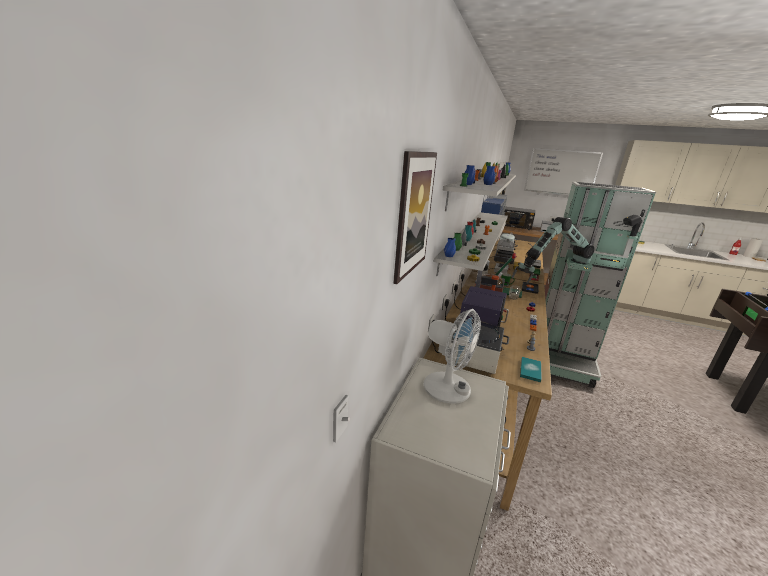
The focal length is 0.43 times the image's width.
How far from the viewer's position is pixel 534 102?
10.667ft

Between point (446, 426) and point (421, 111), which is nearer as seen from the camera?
point (421, 111)

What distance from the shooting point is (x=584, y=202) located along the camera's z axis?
2850 mm

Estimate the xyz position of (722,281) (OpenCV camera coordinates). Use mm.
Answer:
(4113, -79, 4216)

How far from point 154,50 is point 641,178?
5478 mm

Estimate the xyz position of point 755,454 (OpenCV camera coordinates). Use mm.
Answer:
(2724, 1221, 2544)

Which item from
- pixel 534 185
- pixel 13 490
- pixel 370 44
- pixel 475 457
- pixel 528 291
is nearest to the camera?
pixel 13 490

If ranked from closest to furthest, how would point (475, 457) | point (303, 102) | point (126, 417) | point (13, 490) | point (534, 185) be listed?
point (13, 490)
point (126, 417)
point (303, 102)
point (475, 457)
point (534, 185)

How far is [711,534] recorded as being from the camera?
196.5 cm

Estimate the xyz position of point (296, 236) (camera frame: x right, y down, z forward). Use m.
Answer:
(-0.154, -0.090, 0.610)

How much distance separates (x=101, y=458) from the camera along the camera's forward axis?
0.367 metres

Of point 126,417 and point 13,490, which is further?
point 126,417

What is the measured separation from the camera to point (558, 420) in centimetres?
273.6

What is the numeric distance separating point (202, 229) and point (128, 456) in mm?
274

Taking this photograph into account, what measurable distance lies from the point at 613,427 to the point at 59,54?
3421 millimetres

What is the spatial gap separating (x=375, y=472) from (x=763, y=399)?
3972 millimetres

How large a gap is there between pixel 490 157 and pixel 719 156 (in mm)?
3198

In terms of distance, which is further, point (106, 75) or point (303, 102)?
point (303, 102)

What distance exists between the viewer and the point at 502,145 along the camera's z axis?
381.1 centimetres

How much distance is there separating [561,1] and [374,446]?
1622mm

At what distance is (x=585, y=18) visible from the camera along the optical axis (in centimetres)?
123.4

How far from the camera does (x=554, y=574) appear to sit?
1.723 metres

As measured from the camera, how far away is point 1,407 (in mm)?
282
